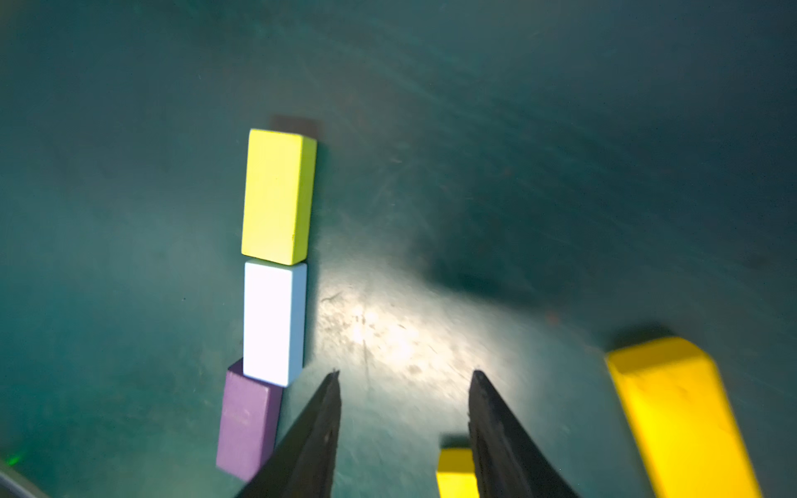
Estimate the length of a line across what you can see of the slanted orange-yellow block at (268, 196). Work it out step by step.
Physical size: about 3.2 cm
Opposite edges: (245, 194), (310, 200)
Size in pixels = sqrt((310 - 245)^2 + (200 - 194)^2) = 65 px
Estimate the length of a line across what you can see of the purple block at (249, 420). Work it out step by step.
Physical size: about 3.1 cm
Opposite edges: (221, 416), (276, 425)
Size in pixels = sqrt((276 - 221)^2 + (425 - 416)^2) = 56 px
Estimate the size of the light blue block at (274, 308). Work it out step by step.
Physical size: about 6.2 cm
Opposite edges: (273, 384), (275, 263)
Size in pixels = sqrt((275 - 273)^2 + (384 - 263)^2) = 121 px
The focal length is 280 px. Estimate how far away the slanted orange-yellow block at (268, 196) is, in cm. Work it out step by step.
Depth = focal length * physical size / size in pixels = 280 * 3.2 / 65 = 13.8 cm
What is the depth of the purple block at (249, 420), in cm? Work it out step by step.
Depth = focal length * physical size / size in pixels = 280 * 3.1 / 56 = 15.5 cm
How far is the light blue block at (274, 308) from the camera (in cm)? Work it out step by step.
Depth = focal length * physical size / size in pixels = 280 * 6.2 / 121 = 14.3 cm
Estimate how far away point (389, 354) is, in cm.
14.6
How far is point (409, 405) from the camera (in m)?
0.146
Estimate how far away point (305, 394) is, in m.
0.161
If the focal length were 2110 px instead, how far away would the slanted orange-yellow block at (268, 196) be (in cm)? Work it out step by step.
Depth = focal length * physical size / size in pixels = 2110 * 3.2 / 65 = 103.9 cm
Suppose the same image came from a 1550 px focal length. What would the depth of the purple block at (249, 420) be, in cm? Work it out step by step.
Depth = focal length * physical size / size in pixels = 1550 * 3.1 / 56 = 85.8 cm
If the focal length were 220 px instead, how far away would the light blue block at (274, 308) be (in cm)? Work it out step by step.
Depth = focal length * physical size / size in pixels = 220 * 6.2 / 121 = 11.3 cm
